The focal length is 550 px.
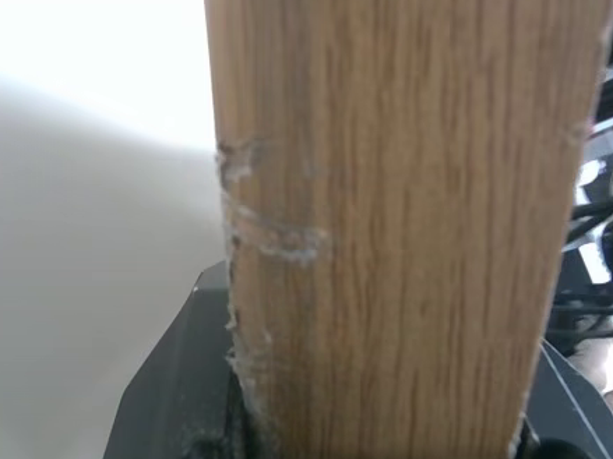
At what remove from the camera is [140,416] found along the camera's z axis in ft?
0.20

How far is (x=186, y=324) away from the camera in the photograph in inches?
2.77

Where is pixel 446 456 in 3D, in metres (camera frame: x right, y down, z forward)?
(0.015, 0.024, 0.060)

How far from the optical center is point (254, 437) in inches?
2.45

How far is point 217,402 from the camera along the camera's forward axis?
5.9 centimetres

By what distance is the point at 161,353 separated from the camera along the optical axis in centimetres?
6.7

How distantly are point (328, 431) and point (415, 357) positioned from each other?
12 mm

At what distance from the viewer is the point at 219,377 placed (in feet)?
0.20

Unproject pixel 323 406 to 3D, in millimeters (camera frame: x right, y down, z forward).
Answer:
(2, 19, 58)

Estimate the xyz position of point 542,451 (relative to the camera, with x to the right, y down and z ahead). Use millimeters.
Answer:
(25, 24, 61)

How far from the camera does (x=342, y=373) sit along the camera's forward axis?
5.6cm

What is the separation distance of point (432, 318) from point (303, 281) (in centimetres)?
1.3

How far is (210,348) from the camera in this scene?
0.217 ft

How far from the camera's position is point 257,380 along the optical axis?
5.9 centimetres
